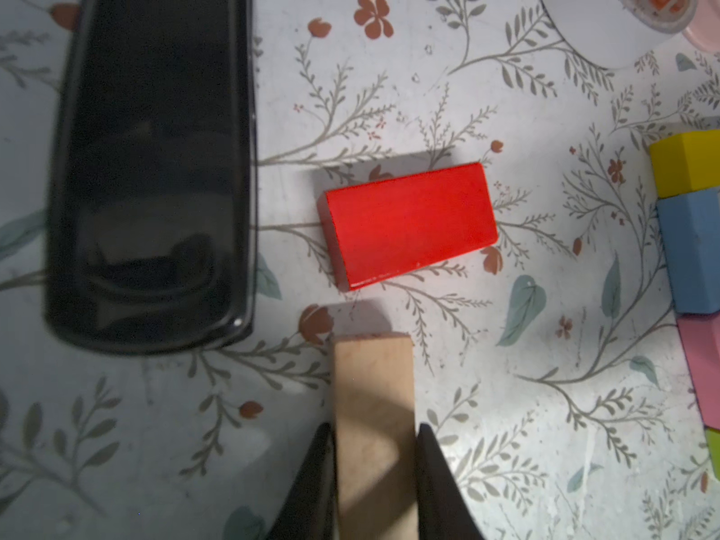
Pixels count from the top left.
Would you say the held wood block near <372, 398> lies more than 16 centimetres from where the camera is? Answer yes or no.

No

Find the distance between point <481, 138> and the camera. A rough figure will do. Don't use digits.

Thirteen centimetres

Find out if the yellow end block near <696, 160> is farther than 30 centimetres from the camera
Answer yes or no.

No

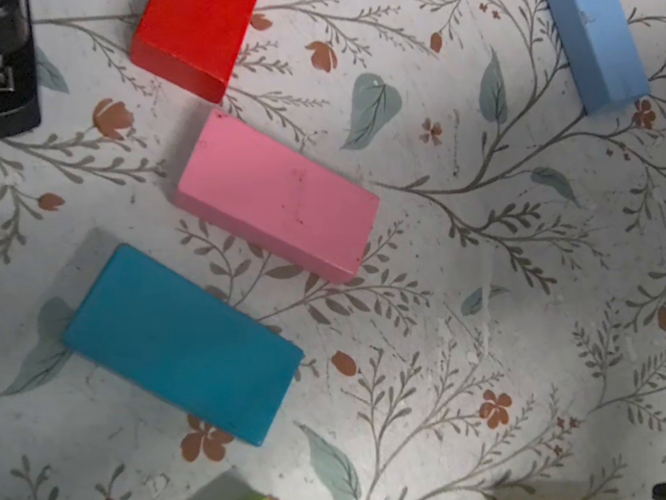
Would you say point <100, 290> lies more than 38 centimetres from where the camera is? Answer yes or no.

No

Find the distance between point <152, 268> and the camera. A rough figure will do. Don't use digits.

Sixteen centimetres

Find out if point <396, 341> is farther than 41 centimetres from the camera
Answer yes or no.

No

